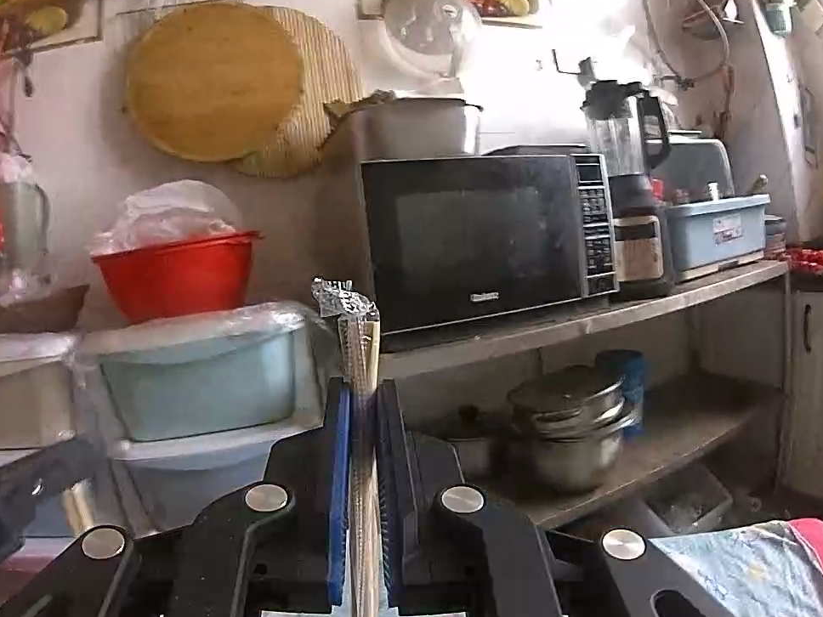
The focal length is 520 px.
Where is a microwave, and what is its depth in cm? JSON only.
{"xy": [457, 240], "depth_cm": 78.8}
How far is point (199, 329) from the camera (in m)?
0.683
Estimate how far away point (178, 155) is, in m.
0.979
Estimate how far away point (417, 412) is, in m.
1.108
